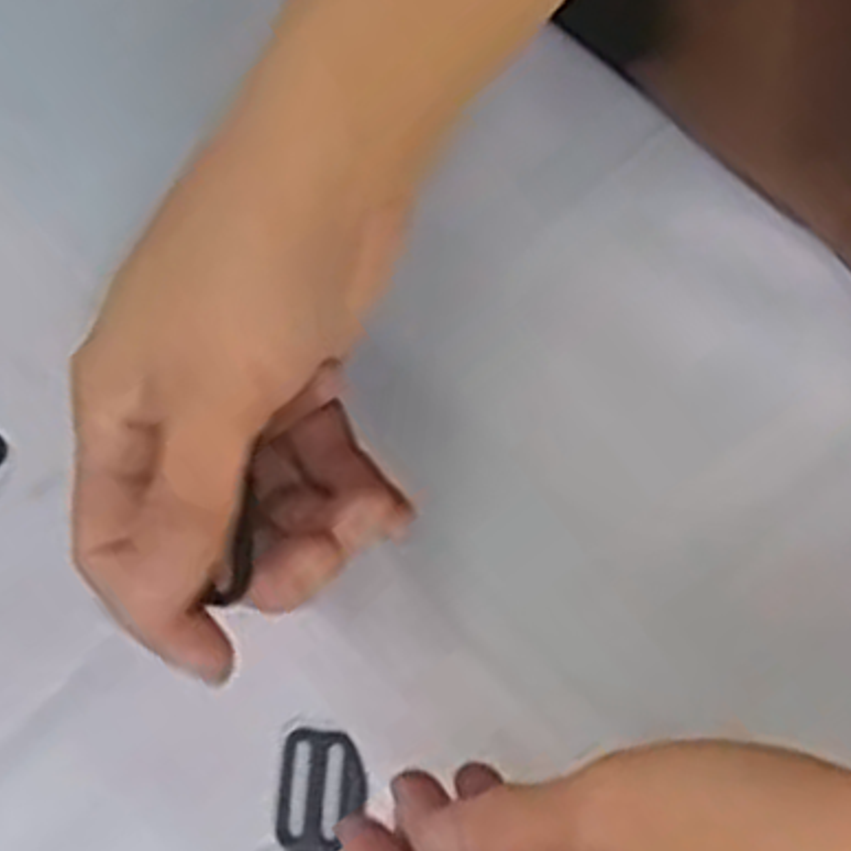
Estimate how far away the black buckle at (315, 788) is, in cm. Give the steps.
Edges: (322, 728), (322, 849)
Real span: about 3.4 cm
Span in pixels = 849 - 728 = 121 px
Focal length: about 1600 px
Depth = focal length * real span / span in pixels = 1600 * 3.4 / 121 = 45.0 cm
